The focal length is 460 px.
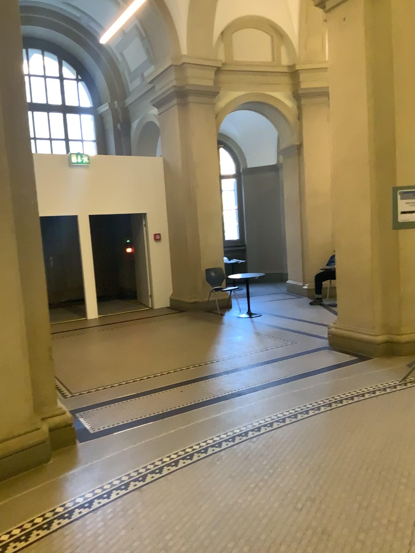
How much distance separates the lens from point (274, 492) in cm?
264

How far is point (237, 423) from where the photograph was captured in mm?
3615

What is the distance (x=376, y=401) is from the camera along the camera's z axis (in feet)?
12.7

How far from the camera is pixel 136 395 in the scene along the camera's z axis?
14.3 ft

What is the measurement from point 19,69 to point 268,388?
11.1 feet

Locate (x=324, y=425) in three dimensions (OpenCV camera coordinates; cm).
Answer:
(89, 118, 348)

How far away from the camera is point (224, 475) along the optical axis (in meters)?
2.86

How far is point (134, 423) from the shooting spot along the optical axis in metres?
3.70

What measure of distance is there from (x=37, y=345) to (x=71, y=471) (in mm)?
894

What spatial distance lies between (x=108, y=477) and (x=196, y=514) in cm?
72

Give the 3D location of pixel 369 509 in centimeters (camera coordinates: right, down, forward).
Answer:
(87, 127, 244)

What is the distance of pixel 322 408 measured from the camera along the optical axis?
3.81 metres

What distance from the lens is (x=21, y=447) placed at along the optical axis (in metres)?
3.10

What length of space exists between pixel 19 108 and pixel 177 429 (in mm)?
2675

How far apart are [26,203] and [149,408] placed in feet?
6.60

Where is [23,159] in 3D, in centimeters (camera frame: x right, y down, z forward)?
(-131, -80, 330)

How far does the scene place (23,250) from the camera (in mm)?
3193
